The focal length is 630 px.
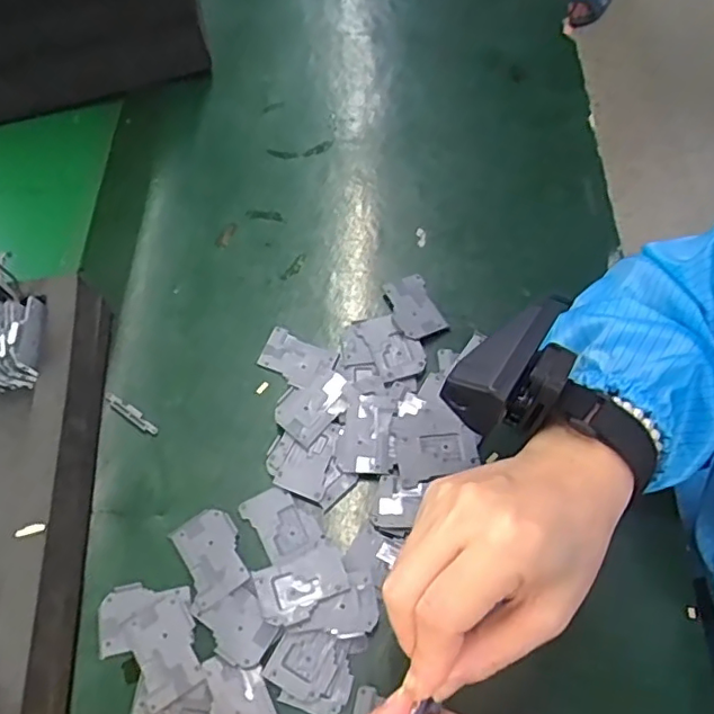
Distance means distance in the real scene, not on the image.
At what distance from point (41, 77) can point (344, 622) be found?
1.479ft

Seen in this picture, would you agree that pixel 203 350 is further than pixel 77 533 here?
Yes

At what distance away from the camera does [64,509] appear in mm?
328

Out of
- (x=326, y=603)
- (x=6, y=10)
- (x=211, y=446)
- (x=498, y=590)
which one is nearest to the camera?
(x=498, y=590)

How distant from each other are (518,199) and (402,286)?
4.43 inches

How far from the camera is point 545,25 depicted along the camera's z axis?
0.470m

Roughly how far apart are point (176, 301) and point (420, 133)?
218 millimetres

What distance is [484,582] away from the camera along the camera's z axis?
0.225 m

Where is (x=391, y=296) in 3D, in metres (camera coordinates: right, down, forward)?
(0.023, -0.040, 0.419)

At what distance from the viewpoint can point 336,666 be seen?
0.322m

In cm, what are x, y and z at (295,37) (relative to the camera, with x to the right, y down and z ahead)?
(-4.8, -25.2, 49.8)

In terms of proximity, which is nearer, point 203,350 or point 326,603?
point 326,603

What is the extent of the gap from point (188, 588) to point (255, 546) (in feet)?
0.134

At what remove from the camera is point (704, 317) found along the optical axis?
321mm

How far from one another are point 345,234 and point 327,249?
0.017m

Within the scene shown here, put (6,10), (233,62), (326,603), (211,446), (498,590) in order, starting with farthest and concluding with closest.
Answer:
(233,62) → (6,10) → (211,446) → (326,603) → (498,590)

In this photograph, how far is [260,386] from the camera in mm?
401

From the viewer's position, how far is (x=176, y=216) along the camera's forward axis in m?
0.453

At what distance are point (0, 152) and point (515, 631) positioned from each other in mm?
502

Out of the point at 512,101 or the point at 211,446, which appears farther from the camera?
the point at 512,101

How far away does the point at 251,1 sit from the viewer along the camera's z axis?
20.14 inches

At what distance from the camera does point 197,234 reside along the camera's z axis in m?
0.450

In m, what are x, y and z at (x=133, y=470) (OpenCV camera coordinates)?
(-0.133, 0.067, 0.375)
